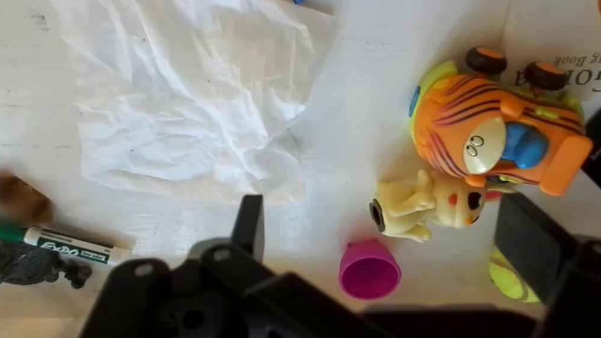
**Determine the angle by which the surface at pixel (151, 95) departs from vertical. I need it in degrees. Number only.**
87

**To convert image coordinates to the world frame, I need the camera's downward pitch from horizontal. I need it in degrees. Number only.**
56

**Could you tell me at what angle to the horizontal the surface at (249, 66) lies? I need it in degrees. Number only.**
20

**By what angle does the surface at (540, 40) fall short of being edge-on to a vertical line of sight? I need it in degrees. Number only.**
85

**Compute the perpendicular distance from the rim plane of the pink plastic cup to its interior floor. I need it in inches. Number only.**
1

